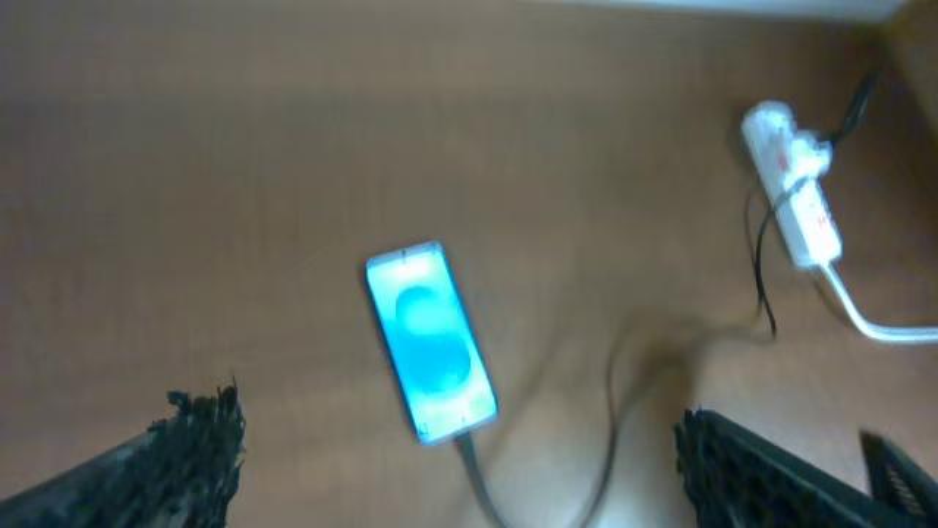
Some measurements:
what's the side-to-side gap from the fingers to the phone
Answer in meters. I'd say 0.028 m left.
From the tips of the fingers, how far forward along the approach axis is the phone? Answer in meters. 0.261 m in the pointing direction.
